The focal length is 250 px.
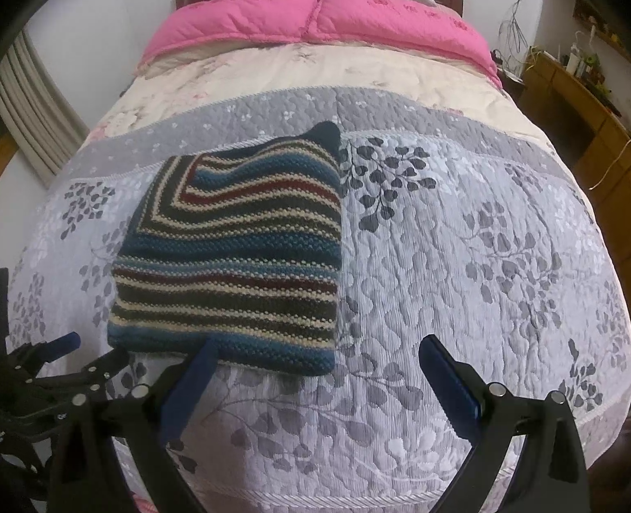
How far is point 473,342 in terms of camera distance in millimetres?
217

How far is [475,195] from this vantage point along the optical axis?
295 mm

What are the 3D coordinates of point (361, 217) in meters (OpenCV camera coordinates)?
(0.054, -0.047, 0.292)

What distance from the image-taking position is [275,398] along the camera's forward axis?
0.209 m

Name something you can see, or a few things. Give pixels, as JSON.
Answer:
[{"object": "pink duvet", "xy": [317, 23]}]

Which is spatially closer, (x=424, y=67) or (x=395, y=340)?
(x=395, y=340)

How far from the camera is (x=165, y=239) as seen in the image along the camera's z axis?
218mm

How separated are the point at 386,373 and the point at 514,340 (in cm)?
16.4

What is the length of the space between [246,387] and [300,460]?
0.092 m

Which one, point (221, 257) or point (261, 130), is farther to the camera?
point (261, 130)

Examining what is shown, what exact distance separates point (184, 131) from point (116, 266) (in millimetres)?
335

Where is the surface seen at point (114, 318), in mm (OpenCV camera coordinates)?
(-207, 62, 191)

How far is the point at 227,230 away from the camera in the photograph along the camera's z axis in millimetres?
229

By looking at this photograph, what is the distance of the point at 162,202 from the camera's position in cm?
23.0

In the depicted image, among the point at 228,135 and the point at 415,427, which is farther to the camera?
the point at 228,135

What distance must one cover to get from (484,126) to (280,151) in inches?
18.25

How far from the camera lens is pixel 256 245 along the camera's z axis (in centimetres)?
21.6

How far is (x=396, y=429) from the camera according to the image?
0.187m
